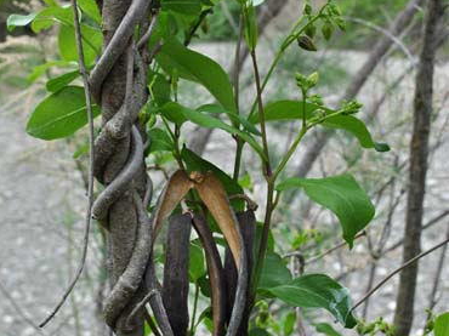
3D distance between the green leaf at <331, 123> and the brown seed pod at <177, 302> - 5.4 inches
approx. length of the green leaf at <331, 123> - 2.8 inches
